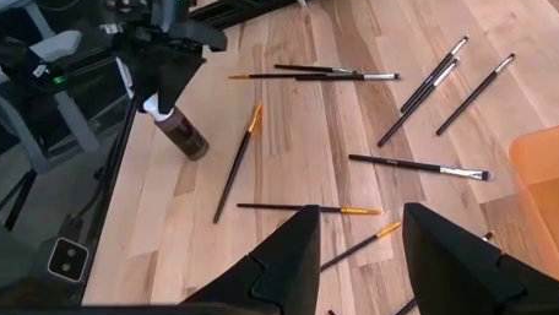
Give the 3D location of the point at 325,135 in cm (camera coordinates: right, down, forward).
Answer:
(5.7, -2.7, 47.9)

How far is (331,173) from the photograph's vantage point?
44.2 cm

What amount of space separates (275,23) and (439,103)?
347mm

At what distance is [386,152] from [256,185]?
6.16 inches

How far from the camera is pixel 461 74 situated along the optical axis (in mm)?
448

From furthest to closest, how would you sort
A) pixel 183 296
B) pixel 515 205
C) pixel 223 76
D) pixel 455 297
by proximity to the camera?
pixel 223 76 → pixel 183 296 → pixel 515 205 → pixel 455 297

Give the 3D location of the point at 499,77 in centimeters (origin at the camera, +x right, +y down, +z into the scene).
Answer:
(25.0, -9.1, 42.2)

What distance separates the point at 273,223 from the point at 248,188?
65 mm

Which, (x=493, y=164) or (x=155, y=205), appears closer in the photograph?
(x=493, y=164)

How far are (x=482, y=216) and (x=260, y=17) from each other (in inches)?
20.57

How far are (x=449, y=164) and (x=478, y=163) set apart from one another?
28 millimetres

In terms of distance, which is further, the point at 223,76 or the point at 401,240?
the point at 223,76

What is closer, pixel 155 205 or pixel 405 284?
pixel 405 284

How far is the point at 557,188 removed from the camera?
32.6 cm

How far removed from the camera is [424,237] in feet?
0.275

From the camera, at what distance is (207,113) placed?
600 millimetres

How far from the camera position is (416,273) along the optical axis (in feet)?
0.300

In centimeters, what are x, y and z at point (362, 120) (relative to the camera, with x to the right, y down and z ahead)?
(10.0, -4.4, 47.0)

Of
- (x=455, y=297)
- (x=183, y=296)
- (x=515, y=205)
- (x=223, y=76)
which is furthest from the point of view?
(x=223, y=76)

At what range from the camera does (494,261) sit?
0.067 m

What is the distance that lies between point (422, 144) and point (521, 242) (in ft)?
0.463

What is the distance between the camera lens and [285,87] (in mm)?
564

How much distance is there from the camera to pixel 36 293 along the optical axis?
1.530 ft
